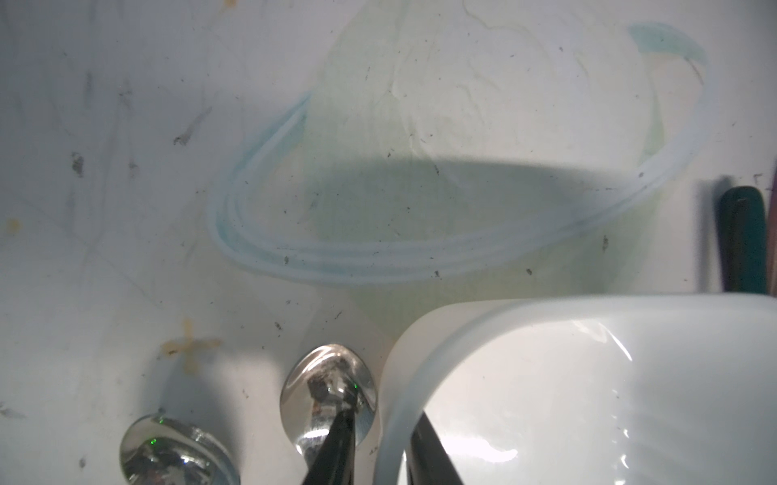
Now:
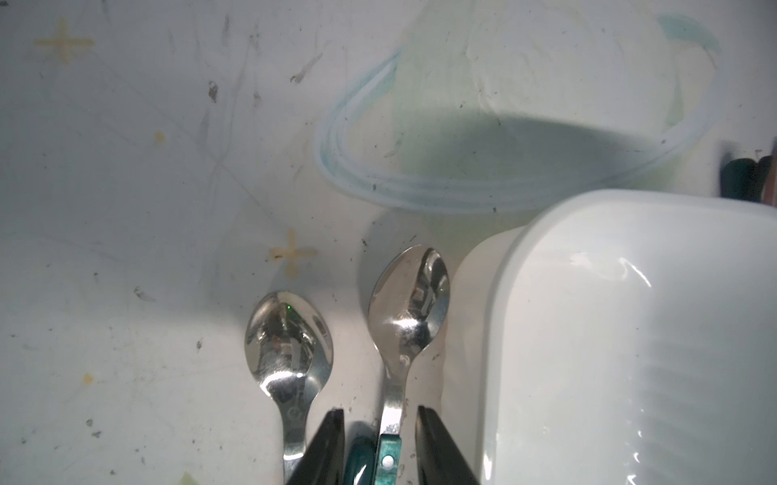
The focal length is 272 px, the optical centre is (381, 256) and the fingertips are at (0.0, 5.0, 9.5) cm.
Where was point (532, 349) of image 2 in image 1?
[490, 435]
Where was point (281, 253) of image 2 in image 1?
[176, 347]
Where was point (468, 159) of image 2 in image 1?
[401, 217]
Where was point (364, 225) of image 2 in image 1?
[276, 306]
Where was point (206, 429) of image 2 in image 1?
out of view
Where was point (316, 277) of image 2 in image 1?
[221, 372]
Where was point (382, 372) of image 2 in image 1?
[306, 475]
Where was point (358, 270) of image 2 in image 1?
[273, 359]
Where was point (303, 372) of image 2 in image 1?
out of view
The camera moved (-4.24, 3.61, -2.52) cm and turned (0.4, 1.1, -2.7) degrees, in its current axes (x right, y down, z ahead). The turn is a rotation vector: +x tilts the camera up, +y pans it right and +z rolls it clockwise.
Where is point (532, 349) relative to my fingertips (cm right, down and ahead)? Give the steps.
Match in image 1: (490, 435)
Lens distortion: small
With the camera's turn undone = (490, 435) rotated by (-0.4, -1.1, 2.7) degrees = (476, 441)
Disparity in y = 441 - 349 = 92 px
Pixels from centre = 441 - 256 = 185 px
Depth = (focal length * move down - pixels from centre * move ahead) / disparity = (272 * 3.61 - 185 * (-2.52)) / 92 = (981.92 - (-466.2)) / 92 = 1448.12 / 92 = 15.7 cm
Right of the camera: about 8.7 cm
Down from the camera: about 5.1 cm
Offset = (right, down, depth) - fingertips = (8.7, 5.1, 15.7) - (0.0, 5.0, 9.5) = (8.7, 0.1, 6.2) cm
Between the fingers? no
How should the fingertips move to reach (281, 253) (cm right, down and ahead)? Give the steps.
Match in image 1: (176, 347)
Lens distortion: small
With the camera's turn undone = (176, 347) rotated by (-0.4, -1.1, 2.7) degrees = (163, 340)
Disparity in x = 163 - 281 = -118 px
Pixels from centre = 163 - 381 = -218 px
Depth = (focal length * move right - pixels from centre * move ahead) / disparity = (272 * (-4.24) - (-218) * (-2.52)) / (-118) = (-1153.28 - 549.36) / (-118) = -1702.64 / (-118) = 14.4 cm
Right of the camera = (x - centre x) * depth / focal length = (281 - 381) * 14.4 / 272 = -5.3 cm
Down from the camera = (y - centre y) * depth / focal length = (253 - 256) * 14.4 / 272 = -0.2 cm
Offset = (right, down, depth) - fingertips = (-5.3, -0.2, 14.4) - (0.0, 5.0, 9.5) = (-5.3, -5.2, 4.9) cm
Between the fingers? no
